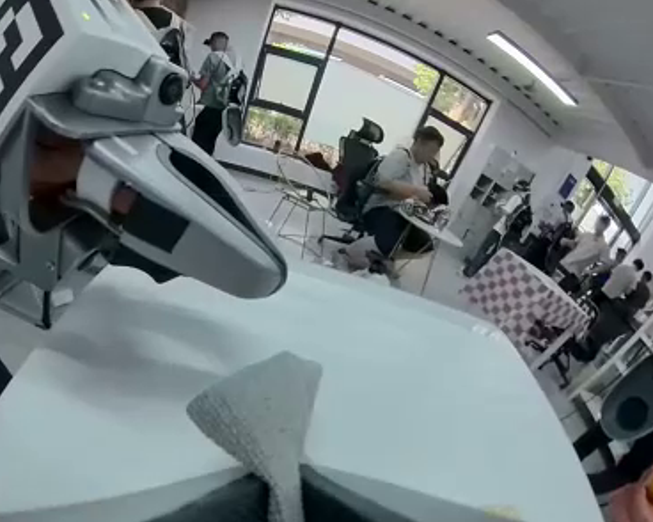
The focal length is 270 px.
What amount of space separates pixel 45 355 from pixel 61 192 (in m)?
0.135

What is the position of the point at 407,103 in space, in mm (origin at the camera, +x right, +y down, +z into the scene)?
(1300, -2526, 4182)

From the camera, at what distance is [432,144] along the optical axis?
203.5 centimetres

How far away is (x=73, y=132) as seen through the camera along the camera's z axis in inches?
2.87

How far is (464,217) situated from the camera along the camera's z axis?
13.899 feet

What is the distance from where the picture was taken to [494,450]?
8.44 inches

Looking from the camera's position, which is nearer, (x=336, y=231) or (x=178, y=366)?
(x=178, y=366)

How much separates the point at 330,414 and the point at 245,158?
4474mm

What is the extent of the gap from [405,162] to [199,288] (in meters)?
2.086

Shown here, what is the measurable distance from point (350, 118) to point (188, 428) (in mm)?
4788

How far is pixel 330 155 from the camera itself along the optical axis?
176.50 inches

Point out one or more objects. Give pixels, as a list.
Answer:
- cloth (259, 403)

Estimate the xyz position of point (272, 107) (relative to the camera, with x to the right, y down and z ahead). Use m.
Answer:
(-0.774, -2.444, 4.085)

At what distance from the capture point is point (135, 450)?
107 millimetres

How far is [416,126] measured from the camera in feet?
14.203

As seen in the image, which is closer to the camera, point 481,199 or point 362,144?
point 362,144

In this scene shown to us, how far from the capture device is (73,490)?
6.9 cm
